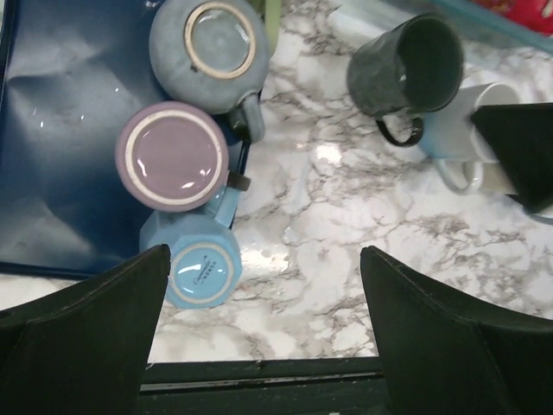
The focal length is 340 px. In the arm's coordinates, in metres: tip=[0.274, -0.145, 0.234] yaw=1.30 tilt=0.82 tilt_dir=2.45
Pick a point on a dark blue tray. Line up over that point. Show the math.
Dark blue tray: at (79, 75)
Where the gripper would land: (202, 211)
Error right in the image ≈ -0.088 m
Error up in the image ≈ 0.116 m
Image right, in the arm's axes = (cos(yaw), sin(yaw)) = (cos(1.30), sin(1.30)) = (0.267, 0.964)
Image up, in the arm's axes = (-sin(yaw), cos(yaw)) = (-0.964, 0.267)
Move = error right × image right + error up × image up = -0.088 × (0.267, 0.964) + 0.116 × (-0.964, 0.267) = (-0.135, -0.054) m
Target = tip + move = (0.274, -0.145) + (-0.135, -0.054) = (0.139, -0.199) m
Length of the move = √((-0.135)² + (-0.054)²) = 0.145 m
Already lined up (within 0.02 m)? 0.145 ≥ 0.02, so no
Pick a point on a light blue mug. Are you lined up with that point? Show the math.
Light blue mug: at (206, 263)
Where the gripper would land: (202, 211)
Error right in the image ≈ -0.005 m
Error up in the image ≈ -0.034 m
Image right, in the arm's axes = (cos(yaw), sin(yaw)) = (cos(1.30), sin(1.30)) = (0.267, 0.964)
Image up, in the arm's axes = (-sin(yaw), cos(yaw)) = (-0.964, 0.267)
Move = error right × image right + error up × image up = -0.005 × (0.267, 0.964) + (-0.034) × (-0.964, 0.267) = (0.031, -0.014) m
Target = tip + move = (0.274, -0.145) + (0.031, -0.014) = (0.305, -0.159) m
Length of the move = √(0.031² + (-0.014)²) = 0.034 m
Lined up (within 0.02 m)? 0.034 ≥ 0.02, so no
